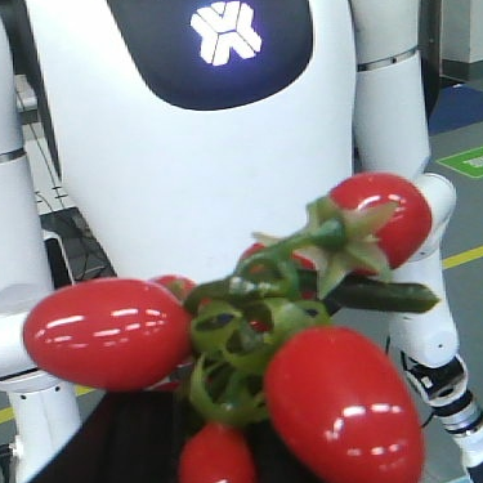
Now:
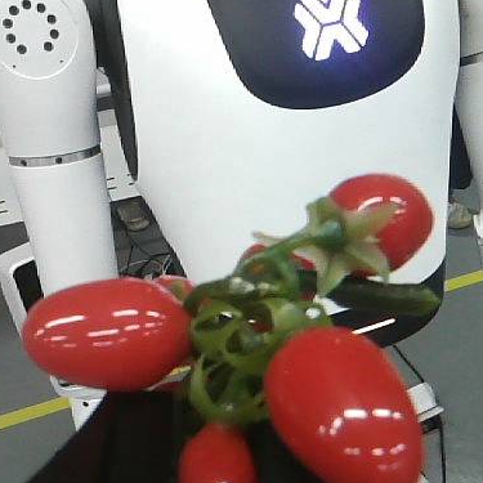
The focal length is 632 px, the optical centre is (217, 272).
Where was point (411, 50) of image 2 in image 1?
[302, 56]
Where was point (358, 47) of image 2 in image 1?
[253, 53]
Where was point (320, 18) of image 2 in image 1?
[215, 27]
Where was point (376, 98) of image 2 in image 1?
[274, 100]
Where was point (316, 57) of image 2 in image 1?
[214, 63]
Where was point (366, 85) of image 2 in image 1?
[262, 88]
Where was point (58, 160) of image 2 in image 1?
out of view
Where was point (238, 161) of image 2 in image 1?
[149, 159]
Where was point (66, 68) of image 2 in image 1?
out of view
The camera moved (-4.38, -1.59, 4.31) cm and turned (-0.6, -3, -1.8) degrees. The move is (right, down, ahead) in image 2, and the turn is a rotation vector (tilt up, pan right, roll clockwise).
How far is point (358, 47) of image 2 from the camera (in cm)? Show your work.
Same point in image 1: (253, 53)
Lens distortion: small
With the camera's turn undone = (253, 53) rotated by (0.6, 3, 1.8) degrees = (294, 46)
Parallax in x = 294 - 358 = -64 px
Pixels from centre = 294 - 217 = 77 px
Depth = (focal length * move right - pixels from centre * move ahead) / parallax = (632 * (-4.38) - 77 * 4.31) / (-64) = (-2768.16 - 331.87) / (-64) = -3100.03 / (-64) = 48.4 cm
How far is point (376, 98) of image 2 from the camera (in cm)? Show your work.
Same point in image 1: (274, 100)
Lens distortion: small
With the camera's turn undone = (274, 100) rotated by (0.6, 3, 1.8) degrees = (313, 94)
Parallax in x = 313 - 376 = -63 px
Pixels from centre = 313 - 217 = 96 px
Depth = (focal length * move right - pixels from centre * move ahead) / parallax = (632 * (-4.38) - 96 * 4.31) / (-63) = (-2768.16 - 413.76) / (-63) = -3181.92 / (-63) = 50.5 cm
